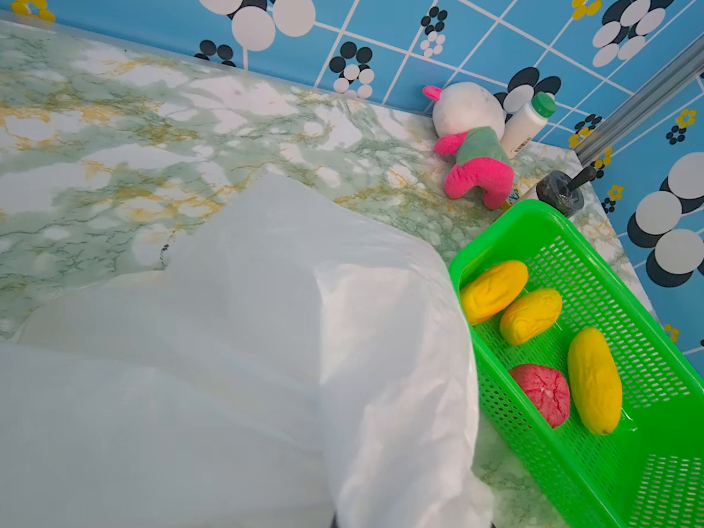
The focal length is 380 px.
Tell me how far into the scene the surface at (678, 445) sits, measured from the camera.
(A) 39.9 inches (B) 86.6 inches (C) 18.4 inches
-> (C) 18.4 inches
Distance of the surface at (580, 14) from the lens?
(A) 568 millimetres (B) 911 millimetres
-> (A) 568 millimetres
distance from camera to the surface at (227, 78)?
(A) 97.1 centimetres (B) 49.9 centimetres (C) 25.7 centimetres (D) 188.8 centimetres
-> (B) 49.9 centimetres
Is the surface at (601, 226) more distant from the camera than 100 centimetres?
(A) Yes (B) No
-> (B) No
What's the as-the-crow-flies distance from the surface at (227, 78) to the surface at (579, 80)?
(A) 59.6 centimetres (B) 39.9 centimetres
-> (A) 59.6 centimetres
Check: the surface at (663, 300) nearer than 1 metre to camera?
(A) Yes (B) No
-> (A) Yes
